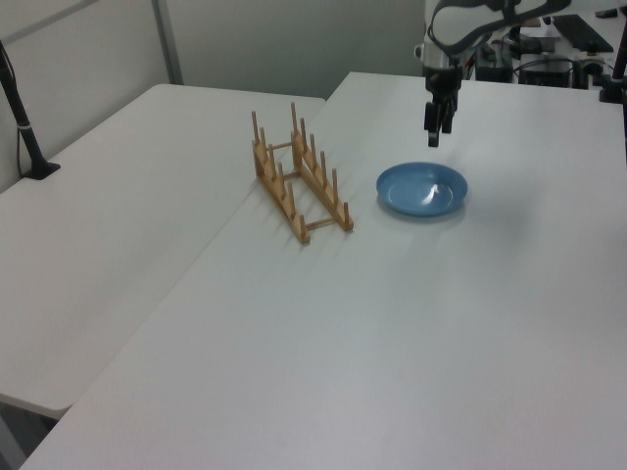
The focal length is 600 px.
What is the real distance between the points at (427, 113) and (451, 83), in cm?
7.6
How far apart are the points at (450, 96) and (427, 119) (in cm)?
9.5
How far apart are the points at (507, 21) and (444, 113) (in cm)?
28.7
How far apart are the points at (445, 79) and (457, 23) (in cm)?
18.8
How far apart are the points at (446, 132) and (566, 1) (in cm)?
45.3
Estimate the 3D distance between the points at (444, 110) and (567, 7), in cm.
35.4
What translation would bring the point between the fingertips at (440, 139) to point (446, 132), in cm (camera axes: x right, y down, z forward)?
2.0, -2.1, 3.1
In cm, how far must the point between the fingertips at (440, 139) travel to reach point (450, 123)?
4.9
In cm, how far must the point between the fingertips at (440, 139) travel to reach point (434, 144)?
5.7
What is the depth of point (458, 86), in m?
1.25
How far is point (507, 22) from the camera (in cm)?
101.0
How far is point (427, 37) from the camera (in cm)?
121.6
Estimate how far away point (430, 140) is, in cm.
129.2
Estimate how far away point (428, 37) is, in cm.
121.3
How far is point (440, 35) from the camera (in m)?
1.09
